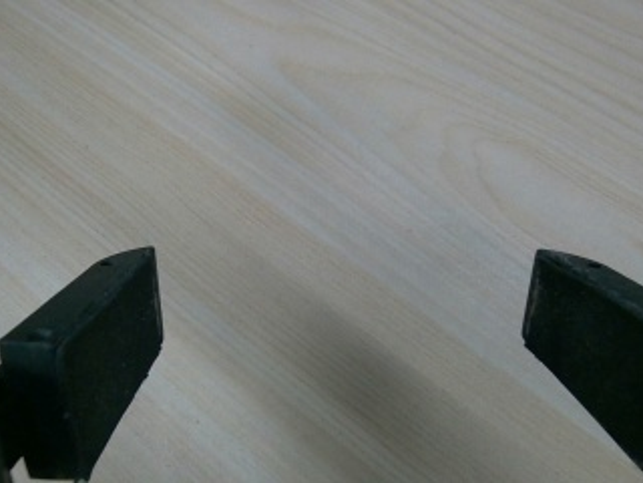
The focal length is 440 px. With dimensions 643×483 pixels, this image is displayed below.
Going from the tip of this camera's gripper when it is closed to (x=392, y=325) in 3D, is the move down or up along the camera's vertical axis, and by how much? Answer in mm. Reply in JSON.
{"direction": "down", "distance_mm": 21}

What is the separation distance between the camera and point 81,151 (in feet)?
0.568

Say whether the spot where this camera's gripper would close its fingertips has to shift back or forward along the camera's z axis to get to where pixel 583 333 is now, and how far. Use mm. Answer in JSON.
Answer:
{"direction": "back", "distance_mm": 30}

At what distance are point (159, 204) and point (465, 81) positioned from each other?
0.441ft

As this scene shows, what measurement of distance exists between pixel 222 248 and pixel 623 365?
0.126 m

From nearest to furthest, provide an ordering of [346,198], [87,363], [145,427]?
[87,363], [145,427], [346,198]

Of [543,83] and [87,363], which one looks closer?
[87,363]

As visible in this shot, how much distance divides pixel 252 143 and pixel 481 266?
0.100 metres

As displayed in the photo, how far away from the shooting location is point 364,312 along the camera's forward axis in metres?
0.157

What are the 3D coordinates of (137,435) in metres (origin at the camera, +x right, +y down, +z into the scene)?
(-0.062, 0.066, 0.144)

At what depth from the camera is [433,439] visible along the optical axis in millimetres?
146

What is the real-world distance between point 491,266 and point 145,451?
137mm

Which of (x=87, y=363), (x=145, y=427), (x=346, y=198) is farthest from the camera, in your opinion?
(x=346, y=198)

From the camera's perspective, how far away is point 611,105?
7.14 inches

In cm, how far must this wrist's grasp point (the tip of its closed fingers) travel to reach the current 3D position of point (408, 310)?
5.5

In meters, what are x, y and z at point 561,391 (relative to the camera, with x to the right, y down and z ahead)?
(0.082, 0.051, 0.151)

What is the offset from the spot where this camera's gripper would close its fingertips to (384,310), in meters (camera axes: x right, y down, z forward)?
(0.018, 0.016, 0.045)

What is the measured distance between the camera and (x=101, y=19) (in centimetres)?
19.1

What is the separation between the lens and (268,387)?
0.491 ft

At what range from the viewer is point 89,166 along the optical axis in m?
0.172

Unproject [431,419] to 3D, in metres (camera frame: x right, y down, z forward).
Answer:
(0.037, 0.060, 0.148)

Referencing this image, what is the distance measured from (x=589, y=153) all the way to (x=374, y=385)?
0.124 meters

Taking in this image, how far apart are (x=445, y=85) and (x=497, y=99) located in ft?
0.072

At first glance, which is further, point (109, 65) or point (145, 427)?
point (109, 65)

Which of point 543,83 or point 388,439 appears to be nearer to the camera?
point 388,439

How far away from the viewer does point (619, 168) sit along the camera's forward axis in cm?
17.4

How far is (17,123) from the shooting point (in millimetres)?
177
